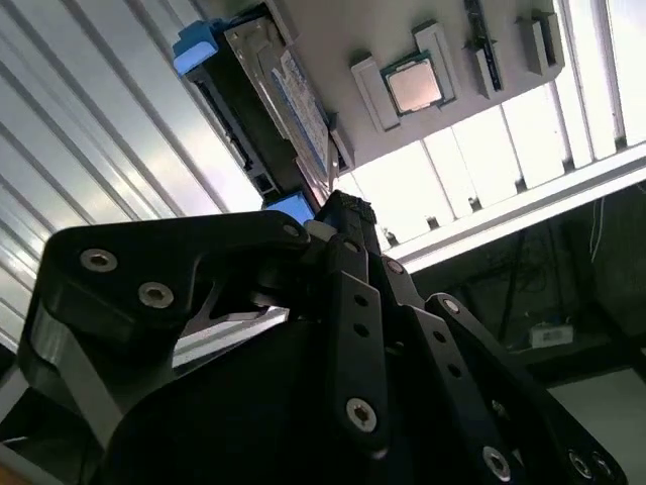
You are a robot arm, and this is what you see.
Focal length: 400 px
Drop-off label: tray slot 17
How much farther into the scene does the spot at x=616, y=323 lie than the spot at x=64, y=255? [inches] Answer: ~54.3 inches
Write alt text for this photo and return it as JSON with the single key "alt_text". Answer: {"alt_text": "A black robotic gripper reaching toward a grey fixture that holds a square processor chip and a drive with blue ends, on a ribbed metal surface."}
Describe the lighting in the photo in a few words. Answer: Uneven, with bright glare and dark shadows.
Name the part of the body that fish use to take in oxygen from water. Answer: Most fish use their gills to take in oxygen from water.
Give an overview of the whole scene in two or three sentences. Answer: A black mechanical gripper with visible screws fills much of the foreground. Beyond it, a grey fixture holding a square chip and other computer parts sits on a ribbed, silvery surface. A dark area with a small white box and some cables is visible to the right.
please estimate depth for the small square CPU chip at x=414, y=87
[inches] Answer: ~11.2 inches
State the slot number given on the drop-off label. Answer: The drop-off label gives slot number 17.
